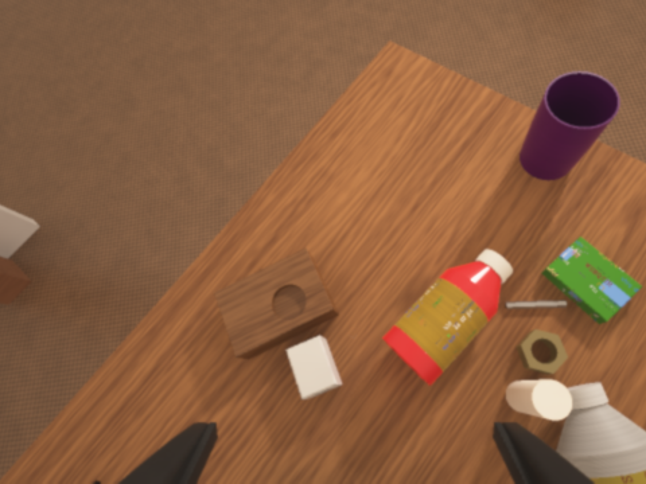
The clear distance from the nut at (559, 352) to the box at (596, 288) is 3.7 centimeters.
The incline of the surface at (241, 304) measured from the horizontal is 0 degrees.
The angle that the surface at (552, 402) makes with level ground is 0 degrees.
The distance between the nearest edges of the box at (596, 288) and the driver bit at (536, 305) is 0.5 centimeters.
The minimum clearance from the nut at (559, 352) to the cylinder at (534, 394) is 1.1 centimeters.
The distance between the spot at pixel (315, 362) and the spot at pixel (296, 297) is 6.1 centimeters.
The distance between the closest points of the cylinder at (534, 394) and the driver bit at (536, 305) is 6.1 centimeters.
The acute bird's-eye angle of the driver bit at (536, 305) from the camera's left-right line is 1 degree.
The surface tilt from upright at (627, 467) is 86 degrees.
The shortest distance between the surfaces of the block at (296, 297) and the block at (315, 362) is 1.3 centimeters.
